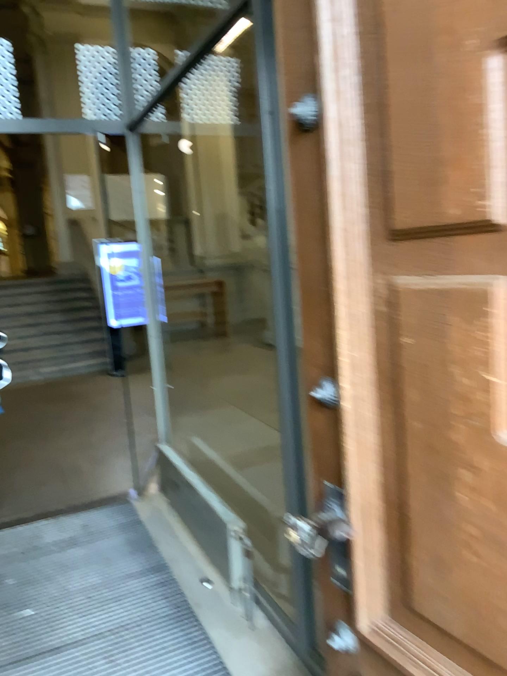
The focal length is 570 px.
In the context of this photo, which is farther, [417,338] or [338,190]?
[338,190]

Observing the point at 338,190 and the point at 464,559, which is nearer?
the point at 464,559

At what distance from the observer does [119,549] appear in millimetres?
3014

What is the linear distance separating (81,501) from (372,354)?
3153mm

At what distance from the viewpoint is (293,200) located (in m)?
1.15

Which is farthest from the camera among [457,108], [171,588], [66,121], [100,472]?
[100,472]

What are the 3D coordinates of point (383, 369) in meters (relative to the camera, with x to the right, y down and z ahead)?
(0.22, 0.06, 0.97)

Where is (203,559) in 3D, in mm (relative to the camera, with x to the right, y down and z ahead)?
(-252, 1100, 2777)

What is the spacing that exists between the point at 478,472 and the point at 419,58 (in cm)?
60

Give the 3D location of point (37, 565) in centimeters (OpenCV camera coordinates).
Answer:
(-113, 119, 293)

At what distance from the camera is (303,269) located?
111cm

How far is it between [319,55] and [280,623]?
210 cm

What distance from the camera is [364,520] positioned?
3.48 ft

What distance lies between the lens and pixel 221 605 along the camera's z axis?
2.45 meters

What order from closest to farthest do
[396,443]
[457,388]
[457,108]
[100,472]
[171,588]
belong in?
[457,108], [457,388], [396,443], [171,588], [100,472]

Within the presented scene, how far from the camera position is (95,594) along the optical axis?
2.62 meters

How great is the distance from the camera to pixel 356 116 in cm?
93

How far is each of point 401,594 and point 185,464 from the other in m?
2.23

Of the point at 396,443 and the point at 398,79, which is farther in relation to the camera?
the point at 396,443

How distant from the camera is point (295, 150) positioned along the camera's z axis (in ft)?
3.55

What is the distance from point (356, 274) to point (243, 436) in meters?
3.92

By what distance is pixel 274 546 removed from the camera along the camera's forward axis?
8.26 feet

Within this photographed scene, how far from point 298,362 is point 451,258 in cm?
90
